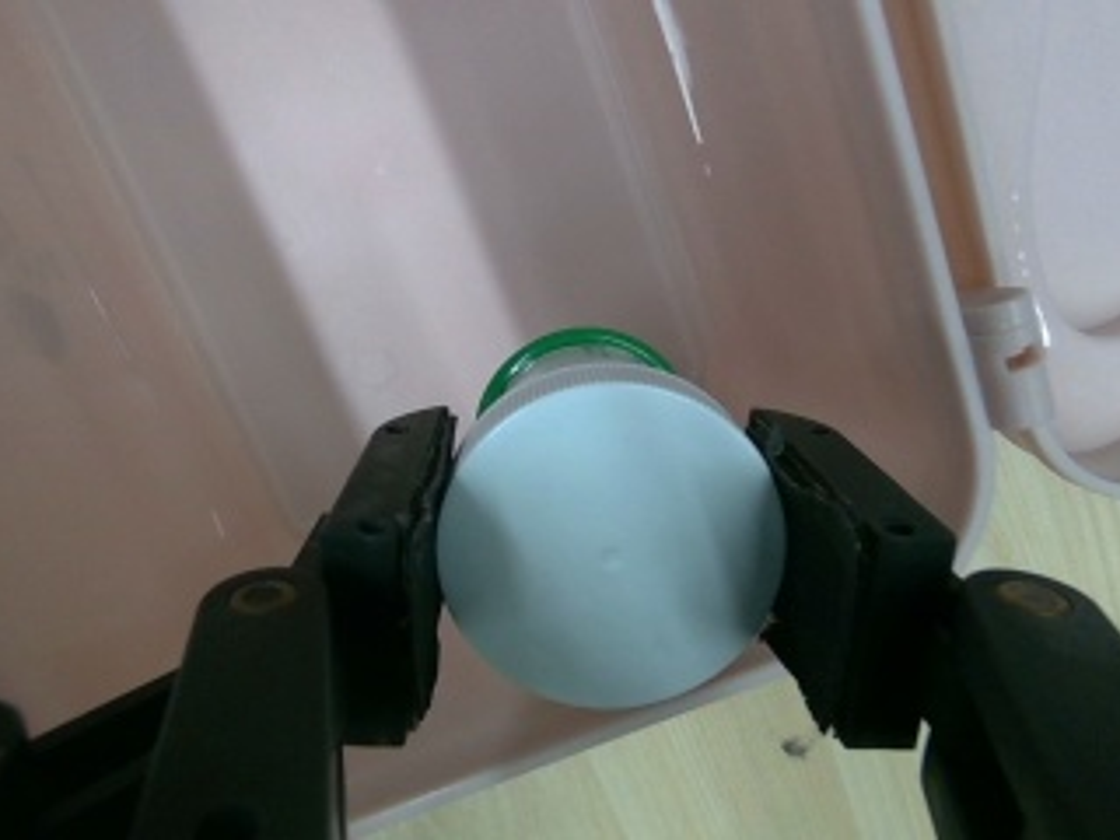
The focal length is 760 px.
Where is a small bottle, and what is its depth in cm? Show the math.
Location: (610, 516)
Opposite edges: (541, 695), (682, 378)
Span in pixels = sqrt((682 - 541)^2 + (695 - 378)^2) = 347 px
Actual span: about 3.8 cm
Distance = focal length * actual span / span in pixels = 760 * 3.8 / 347 = 8.3 cm
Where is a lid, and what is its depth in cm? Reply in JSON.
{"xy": [1097, 106], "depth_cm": 13.6}
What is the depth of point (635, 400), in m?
0.08
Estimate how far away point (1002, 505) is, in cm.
25.3
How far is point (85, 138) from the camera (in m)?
0.21
